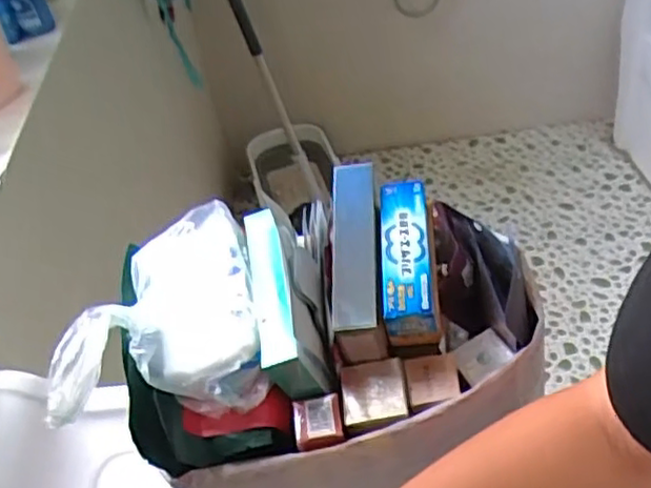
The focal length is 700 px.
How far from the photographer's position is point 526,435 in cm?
34.4

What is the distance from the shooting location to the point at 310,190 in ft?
7.192

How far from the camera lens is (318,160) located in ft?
6.882

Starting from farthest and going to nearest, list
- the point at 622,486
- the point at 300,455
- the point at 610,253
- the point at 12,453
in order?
the point at 610,253 > the point at 12,453 > the point at 300,455 > the point at 622,486

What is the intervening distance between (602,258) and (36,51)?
1.477 m

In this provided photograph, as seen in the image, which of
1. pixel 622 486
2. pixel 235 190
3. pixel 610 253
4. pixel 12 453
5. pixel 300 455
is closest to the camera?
pixel 622 486

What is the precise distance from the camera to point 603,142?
225.1 centimetres

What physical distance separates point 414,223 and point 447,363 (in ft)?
0.313

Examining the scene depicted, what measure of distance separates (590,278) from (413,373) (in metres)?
1.507

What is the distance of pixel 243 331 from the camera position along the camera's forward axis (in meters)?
0.432

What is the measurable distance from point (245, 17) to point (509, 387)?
1.546 m

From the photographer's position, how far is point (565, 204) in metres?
1.995

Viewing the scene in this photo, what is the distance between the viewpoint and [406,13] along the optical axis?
2.013 m

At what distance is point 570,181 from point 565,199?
0.266ft

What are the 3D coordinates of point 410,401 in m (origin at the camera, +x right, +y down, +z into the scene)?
(0.054, 0.100, 0.438)

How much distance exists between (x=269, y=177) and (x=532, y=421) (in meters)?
1.830

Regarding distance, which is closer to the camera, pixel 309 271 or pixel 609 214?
pixel 309 271

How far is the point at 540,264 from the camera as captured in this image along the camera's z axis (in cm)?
187.9

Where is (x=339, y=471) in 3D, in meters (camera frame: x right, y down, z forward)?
(0.009, 0.148, 0.446)

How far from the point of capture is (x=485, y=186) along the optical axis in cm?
213.7

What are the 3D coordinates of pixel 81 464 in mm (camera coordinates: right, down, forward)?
(-223, 202, 642)

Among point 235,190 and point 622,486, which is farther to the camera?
point 235,190

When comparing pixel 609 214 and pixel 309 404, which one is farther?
pixel 609 214
